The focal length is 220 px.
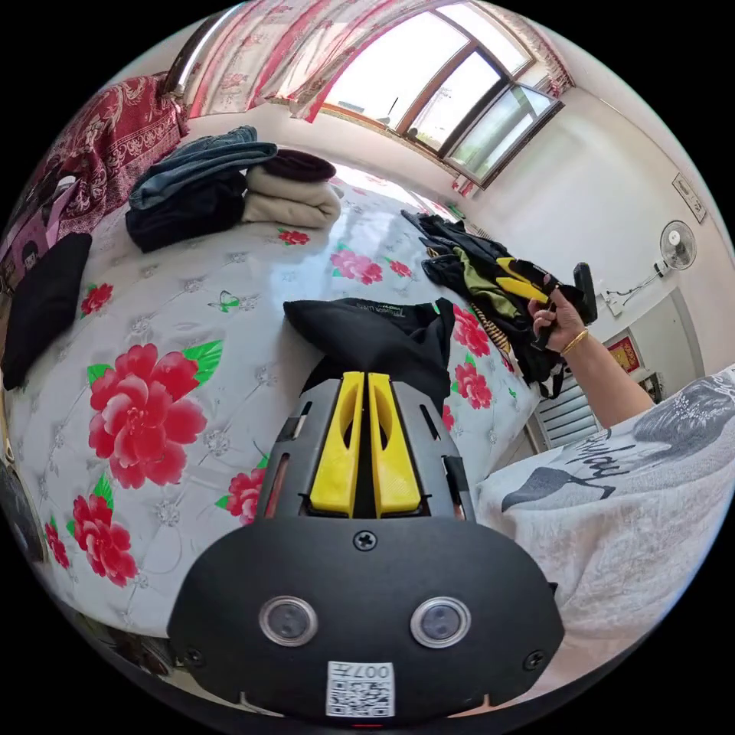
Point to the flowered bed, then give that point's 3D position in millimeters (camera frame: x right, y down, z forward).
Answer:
(230,305), at (-206, -99, 271)

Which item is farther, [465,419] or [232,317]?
[465,419]

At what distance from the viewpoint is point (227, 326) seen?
0.256m

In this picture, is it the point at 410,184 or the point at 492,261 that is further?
the point at 410,184

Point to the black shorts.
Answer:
[374, 335]

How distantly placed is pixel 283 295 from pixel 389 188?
124.2cm

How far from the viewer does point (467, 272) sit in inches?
24.43

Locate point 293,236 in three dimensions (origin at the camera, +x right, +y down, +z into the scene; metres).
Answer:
(-0.172, -0.310, 0.415)

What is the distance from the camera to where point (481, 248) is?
27.60 inches

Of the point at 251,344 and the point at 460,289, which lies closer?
the point at 251,344

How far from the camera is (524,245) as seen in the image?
1.362 meters

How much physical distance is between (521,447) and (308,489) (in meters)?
2.360

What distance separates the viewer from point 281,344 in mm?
284

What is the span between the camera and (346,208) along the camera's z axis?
0.610 metres

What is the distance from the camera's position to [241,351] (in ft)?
0.827

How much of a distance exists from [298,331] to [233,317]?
100 millimetres

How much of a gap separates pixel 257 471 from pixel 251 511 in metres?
0.045

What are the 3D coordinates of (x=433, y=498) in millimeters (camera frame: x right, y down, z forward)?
(21, 40, 60)

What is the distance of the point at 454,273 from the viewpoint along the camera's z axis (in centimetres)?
61.2
